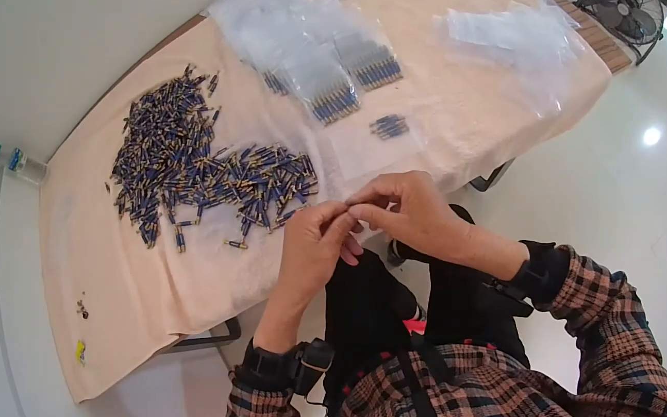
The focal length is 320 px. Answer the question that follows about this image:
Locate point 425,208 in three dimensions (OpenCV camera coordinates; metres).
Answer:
(0.085, -0.001, 0.286)

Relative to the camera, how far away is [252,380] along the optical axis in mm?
293

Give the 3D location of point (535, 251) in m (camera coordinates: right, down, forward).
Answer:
(0.204, 0.041, 0.274)

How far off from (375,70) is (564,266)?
1.226ft

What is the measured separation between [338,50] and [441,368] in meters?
0.496

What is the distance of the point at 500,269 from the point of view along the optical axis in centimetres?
27.5

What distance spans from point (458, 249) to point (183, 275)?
380 millimetres

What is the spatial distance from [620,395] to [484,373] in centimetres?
15.8

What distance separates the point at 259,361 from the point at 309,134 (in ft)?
0.991

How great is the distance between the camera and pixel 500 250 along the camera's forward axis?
0.272 meters

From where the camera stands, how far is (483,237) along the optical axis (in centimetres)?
27.9

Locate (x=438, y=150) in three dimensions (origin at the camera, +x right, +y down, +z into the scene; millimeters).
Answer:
(134, -77, 392)

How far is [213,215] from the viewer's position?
45.0 centimetres

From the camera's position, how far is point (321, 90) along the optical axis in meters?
0.444

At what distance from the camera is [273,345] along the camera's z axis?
29.3 cm

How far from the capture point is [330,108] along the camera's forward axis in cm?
44.2

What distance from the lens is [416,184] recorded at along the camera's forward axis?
296 millimetres

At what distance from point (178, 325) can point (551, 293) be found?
0.479m
